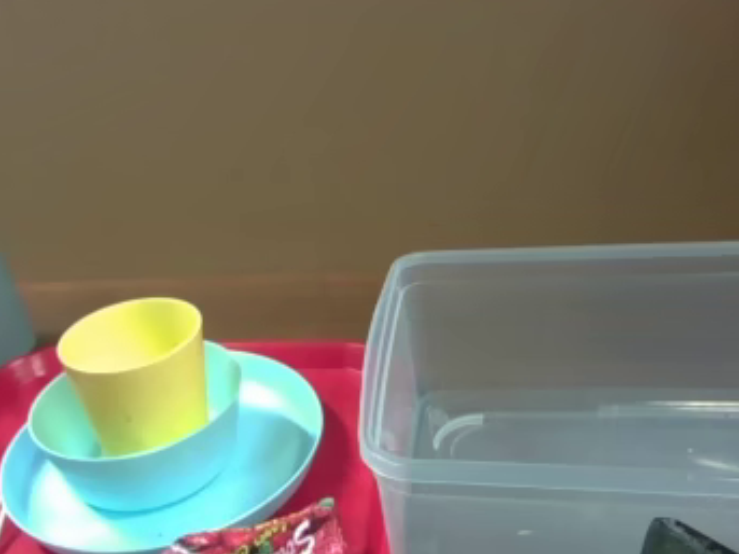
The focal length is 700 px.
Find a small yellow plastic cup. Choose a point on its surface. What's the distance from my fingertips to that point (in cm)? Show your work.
Where the fingertips would meet: at (300, 550), depth ≈ 9.5 cm
Small yellow plastic cup: at (132, 345), depth ≈ 37.6 cm
Forward = object depth - fingertip depth = 37.6 - 9.5 = 28.1 cm
Right of the fingertips ≈ -9.1 cm
Down from the fingertips ≈ -0.7 cm
Total distance = √(forward² + right² + down²) = √(28.1² + (-9.1)² + (-0.7)²) = 29.5 cm
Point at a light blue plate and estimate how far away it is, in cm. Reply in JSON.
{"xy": [115, 539], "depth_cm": 34.7}
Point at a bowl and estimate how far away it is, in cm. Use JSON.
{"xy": [147, 479], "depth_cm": 34.6}
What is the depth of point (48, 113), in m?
0.627
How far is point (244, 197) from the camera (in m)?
0.626
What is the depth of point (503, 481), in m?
0.224
